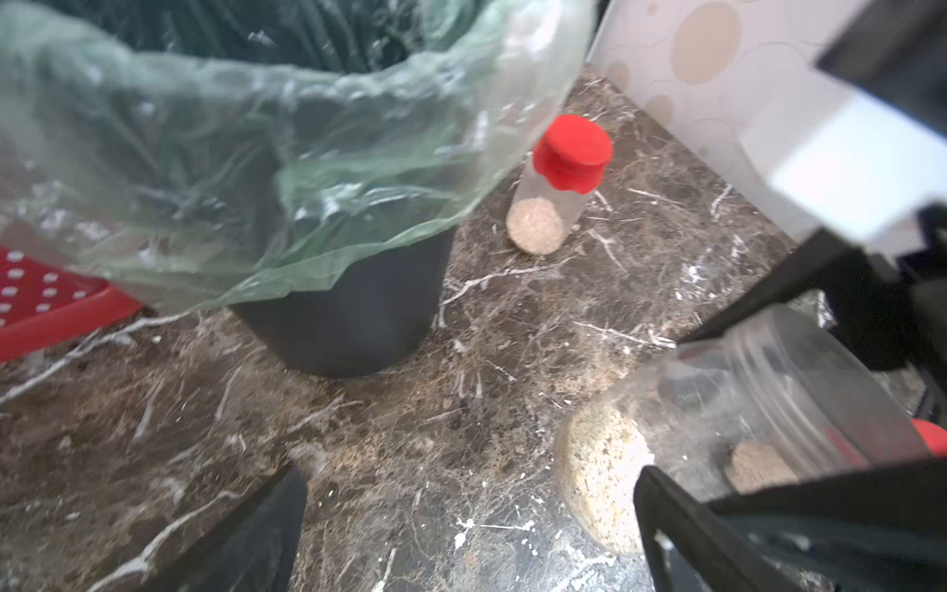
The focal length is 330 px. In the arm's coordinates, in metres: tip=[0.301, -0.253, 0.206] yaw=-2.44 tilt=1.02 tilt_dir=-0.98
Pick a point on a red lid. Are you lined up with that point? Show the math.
Red lid: at (573, 149)
Spot straight below the gripper: (428, 499)
Offset right in the picture ≈ 0.104 m
Offset up in the picture ≈ 0.246 m
Picture right, in the arm's axes = (cos(yaw), sin(yaw)) = (cos(-2.44), sin(-2.44)) = (-0.764, -0.645)
Picture up, in the arm's axes = (-sin(yaw), cos(yaw)) = (0.645, -0.764)
Move = offset right × picture right + offset up × picture up = 0.104 × (-0.764, -0.645) + 0.246 × (0.645, -0.764) = (0.079, -0.255) m
Goal = tip + move = (0.301, -0.253) + (0.079, -0.255) = (0.380, -0.508) m
Length of the move = √(0.079² + (-0.255)²) = 0.267 m
Lined up (within 0.02 m)? 0.267 ≥ 0.02, so no
